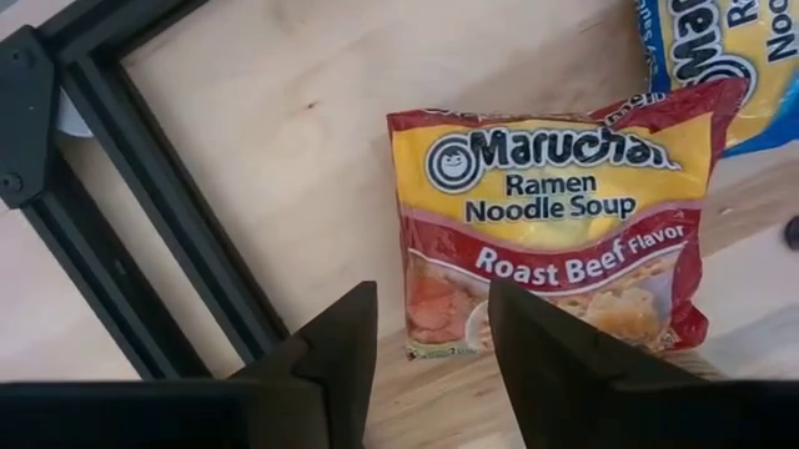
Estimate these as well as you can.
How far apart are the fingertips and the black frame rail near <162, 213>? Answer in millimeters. 155
